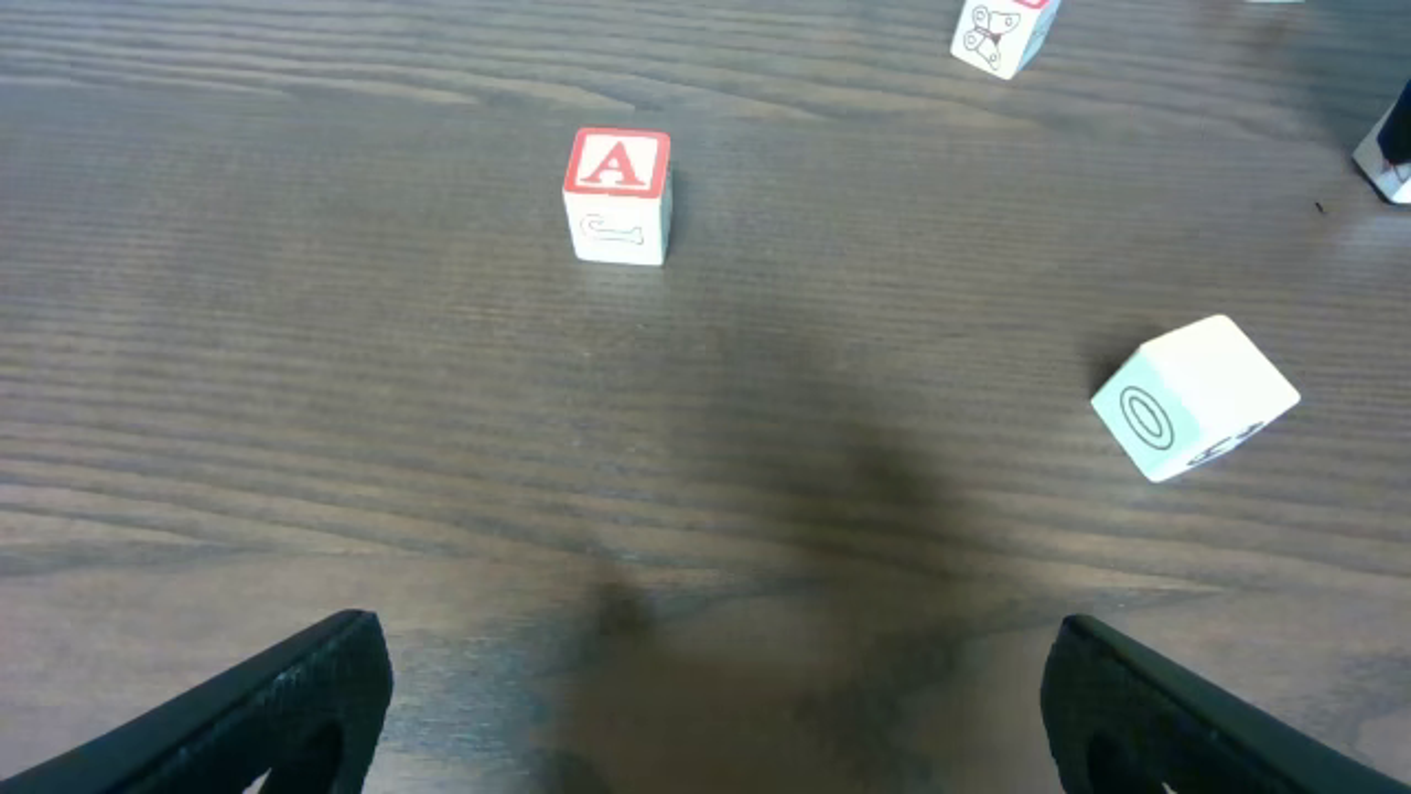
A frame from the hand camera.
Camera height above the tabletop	18.5 centimeters
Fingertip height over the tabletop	8.6 centimeters
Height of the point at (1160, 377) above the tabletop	2.9 centimeters
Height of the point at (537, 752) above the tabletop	0.0 centimeters
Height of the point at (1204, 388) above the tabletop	3.1 centimeters
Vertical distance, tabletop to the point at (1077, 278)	0.0 centimeters
